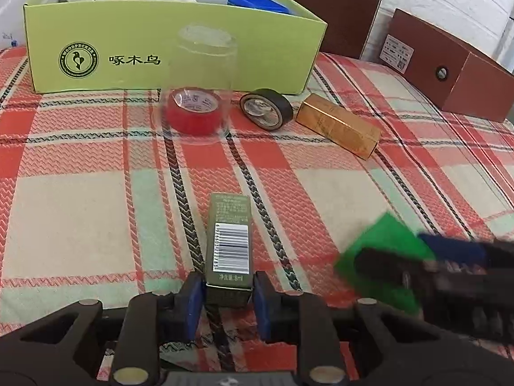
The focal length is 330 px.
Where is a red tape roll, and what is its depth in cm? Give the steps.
Position in the image: (194, 112)
Edges: (166, 111), (222, 111)
Span in pixels = 222 - 166 = 56 px
True span ≈ 4.5 cm
Depth = focal length × true span / span in pixels = 330 × 4.5 / 56 = 26.5 cm
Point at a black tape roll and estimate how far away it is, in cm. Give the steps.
Position in the image: (266, 108)
Edges: (250, 92), (283, 125)
Span in pixels = √((283 - 250)² + (125 - 92)²) = 47 px
True span ≈ 4.0 cm
Depth = focal length × true span / span in pixels = 330 × 4.0 / 47 = 28.1 cm
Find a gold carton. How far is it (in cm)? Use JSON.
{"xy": [318, 114], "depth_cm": 29.6}
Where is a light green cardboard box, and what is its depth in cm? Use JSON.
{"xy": [107, 43], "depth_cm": 24.7}
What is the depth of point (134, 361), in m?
0.065
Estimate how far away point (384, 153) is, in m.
0.308
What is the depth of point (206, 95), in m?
0.244
